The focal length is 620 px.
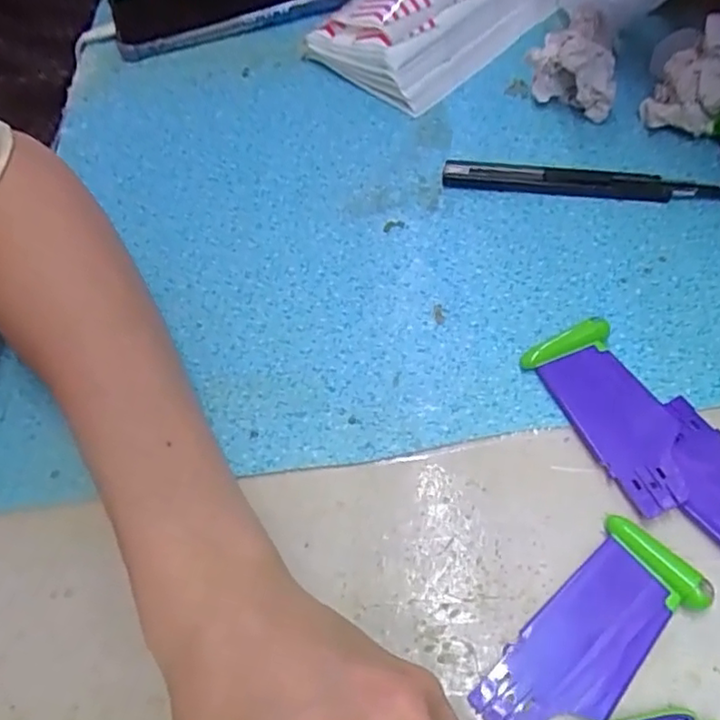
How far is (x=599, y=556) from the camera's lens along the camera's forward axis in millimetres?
231

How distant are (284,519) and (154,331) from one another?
0.096 meters

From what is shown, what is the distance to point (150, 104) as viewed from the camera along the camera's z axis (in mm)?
424

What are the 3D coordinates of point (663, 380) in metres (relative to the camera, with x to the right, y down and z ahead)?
(0.138, 0.010, 0.272)

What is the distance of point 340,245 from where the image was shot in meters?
0.340

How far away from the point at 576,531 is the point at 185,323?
210 mm

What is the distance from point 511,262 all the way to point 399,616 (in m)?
0.183

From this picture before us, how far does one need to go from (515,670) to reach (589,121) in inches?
12.23

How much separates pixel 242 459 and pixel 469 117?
24.7cm

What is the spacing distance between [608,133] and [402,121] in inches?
4.85

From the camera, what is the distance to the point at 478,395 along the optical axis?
0.279 m

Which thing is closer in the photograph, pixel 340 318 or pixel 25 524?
pixel 25 524

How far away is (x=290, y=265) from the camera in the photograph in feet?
1.096

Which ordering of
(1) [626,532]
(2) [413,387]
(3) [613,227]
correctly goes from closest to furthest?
1. (1) [626,532]
2. (2) [413,387]
3. (3) [613,227]

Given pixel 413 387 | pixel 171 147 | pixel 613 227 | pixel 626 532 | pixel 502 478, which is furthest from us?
pixel 171 147

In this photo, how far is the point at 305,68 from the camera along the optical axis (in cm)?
42.7

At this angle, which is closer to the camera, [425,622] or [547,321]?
[425,622]

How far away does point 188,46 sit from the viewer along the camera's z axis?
456 millimetres

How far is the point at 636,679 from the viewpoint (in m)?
0.209

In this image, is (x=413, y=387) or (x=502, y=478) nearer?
(x=502, y=478)

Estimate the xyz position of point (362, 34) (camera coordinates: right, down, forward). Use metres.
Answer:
(0.003, -0.199, 0.395)

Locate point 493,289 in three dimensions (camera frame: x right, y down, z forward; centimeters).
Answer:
(6.8, -3.5, 31.3)

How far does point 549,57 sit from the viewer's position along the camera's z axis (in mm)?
360
